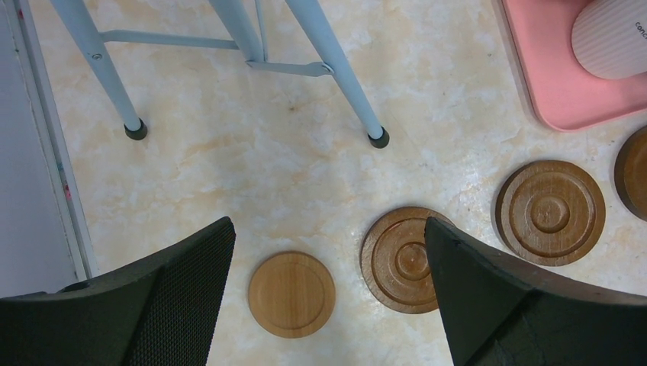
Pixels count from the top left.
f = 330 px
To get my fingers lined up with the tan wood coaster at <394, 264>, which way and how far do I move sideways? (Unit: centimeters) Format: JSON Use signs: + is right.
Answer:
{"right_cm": 6.6}
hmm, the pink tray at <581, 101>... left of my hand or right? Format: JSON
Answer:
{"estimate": "right"}
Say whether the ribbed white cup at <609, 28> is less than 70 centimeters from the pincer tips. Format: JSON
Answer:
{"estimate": true}
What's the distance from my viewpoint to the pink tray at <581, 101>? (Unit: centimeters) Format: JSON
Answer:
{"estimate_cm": 34.2}
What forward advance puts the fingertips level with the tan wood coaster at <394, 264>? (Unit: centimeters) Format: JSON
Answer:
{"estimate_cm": 7.2}
